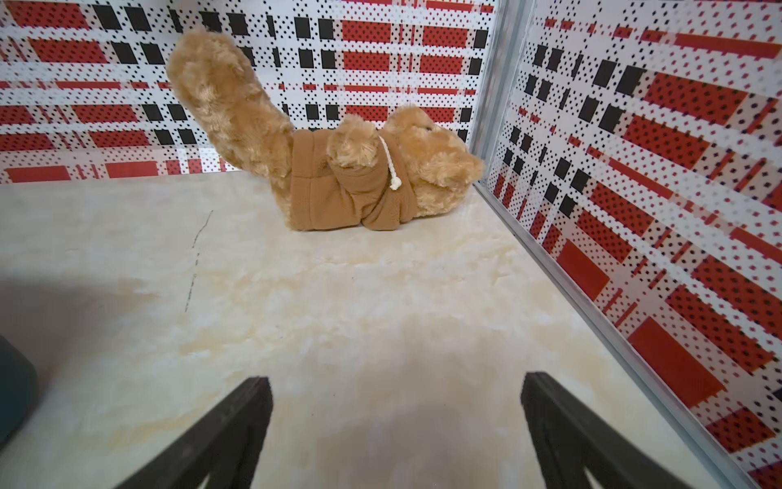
Is 400 millimetres more than the distance from the fingertips to the brown plush @ x=352, y=170?
yes
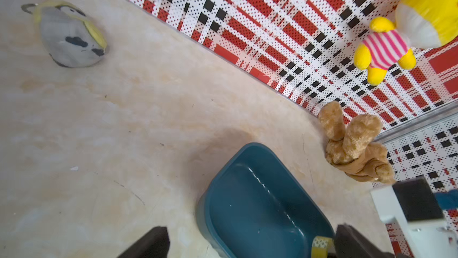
Is 300 millimetres more than the distance from the fingertips to the yellow plush toy @ x=437, y=6?
no
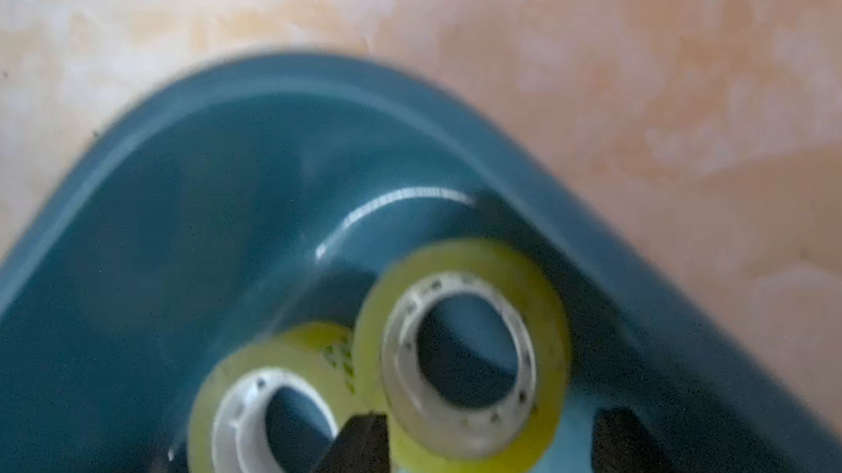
Is 50 millimetres more than the distance from the fingertips to the tilted roll @ x=466, y=352?
yes
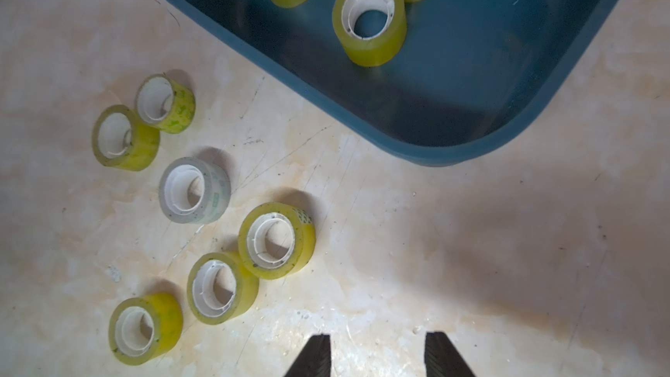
Is 230 millimetres more than the distance from the fingertips to the box @ x=483, y=77?
yes
